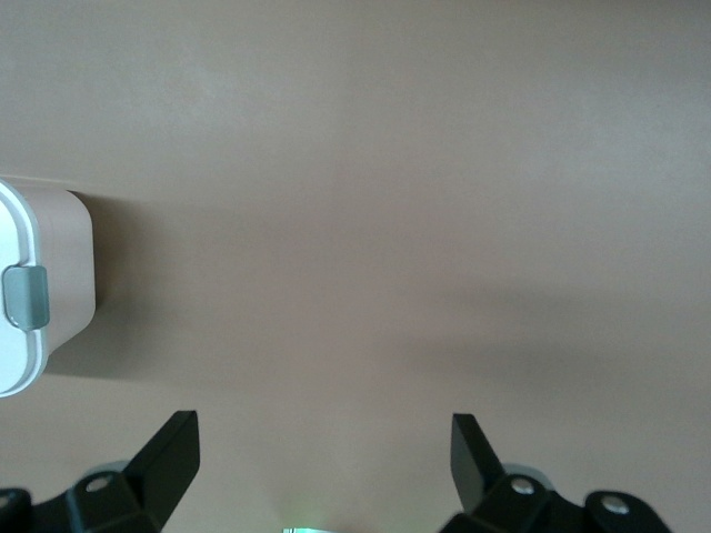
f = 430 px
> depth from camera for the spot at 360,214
Maybe 554 millimeters.
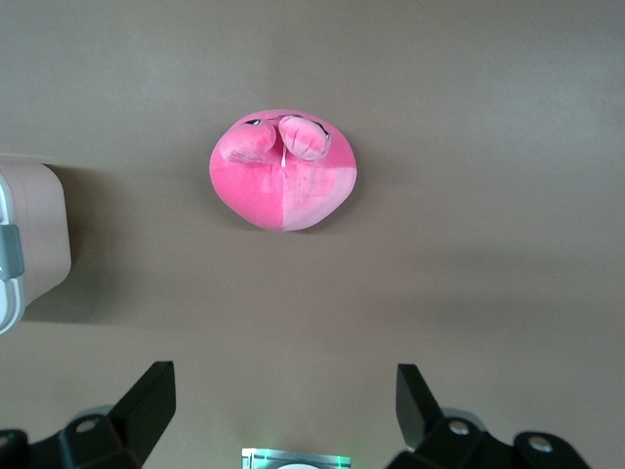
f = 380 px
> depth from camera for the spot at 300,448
Maybe 668 millimeters.
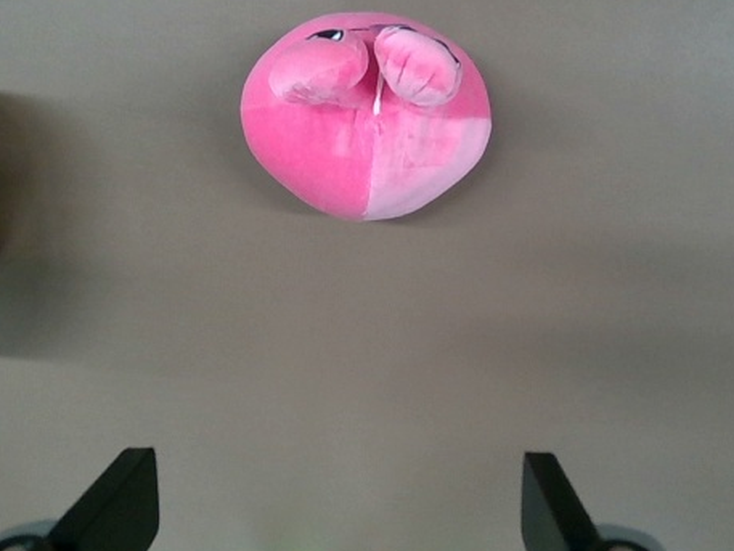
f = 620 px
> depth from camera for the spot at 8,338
Maybe 624 millimeters.
